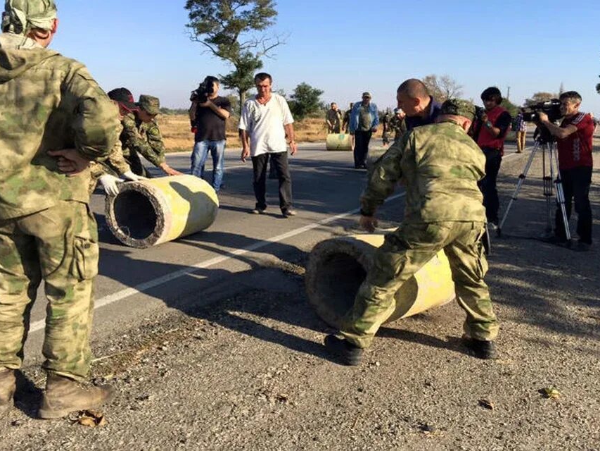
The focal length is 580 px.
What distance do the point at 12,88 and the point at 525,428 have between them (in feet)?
10.1

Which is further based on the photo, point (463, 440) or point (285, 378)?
point (285, 378)

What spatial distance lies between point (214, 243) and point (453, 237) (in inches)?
148

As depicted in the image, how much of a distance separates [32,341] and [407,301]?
8.51 feet

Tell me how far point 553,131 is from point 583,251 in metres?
1.46

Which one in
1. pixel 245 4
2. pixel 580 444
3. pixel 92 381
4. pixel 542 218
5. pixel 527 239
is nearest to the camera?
pixel 580 444

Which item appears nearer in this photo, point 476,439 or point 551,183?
point 476,439

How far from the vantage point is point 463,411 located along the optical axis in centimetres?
320

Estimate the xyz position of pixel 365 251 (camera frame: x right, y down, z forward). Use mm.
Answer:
(466, 188, 4136)

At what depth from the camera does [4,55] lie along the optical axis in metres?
2.71

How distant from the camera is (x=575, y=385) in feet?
11.6

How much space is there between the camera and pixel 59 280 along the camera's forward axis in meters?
3.01

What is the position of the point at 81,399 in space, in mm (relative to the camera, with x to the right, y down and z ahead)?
(-1153, 921, 3107)

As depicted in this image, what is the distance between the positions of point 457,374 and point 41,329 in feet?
9.47

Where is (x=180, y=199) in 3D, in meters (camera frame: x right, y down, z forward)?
(-1.34, -0.30, 6.57)

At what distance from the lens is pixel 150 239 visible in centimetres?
630

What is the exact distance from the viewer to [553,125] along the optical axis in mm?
6492

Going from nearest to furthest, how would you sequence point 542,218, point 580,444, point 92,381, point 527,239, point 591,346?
point 580,444
point 92,381
point 591,346
point 527,239
point 542,218

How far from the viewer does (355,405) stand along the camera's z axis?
3248mm

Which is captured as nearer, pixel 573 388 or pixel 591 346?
pixel 573 388

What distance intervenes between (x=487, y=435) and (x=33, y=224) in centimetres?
253

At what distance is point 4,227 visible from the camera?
2954mm

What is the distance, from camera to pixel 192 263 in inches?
235
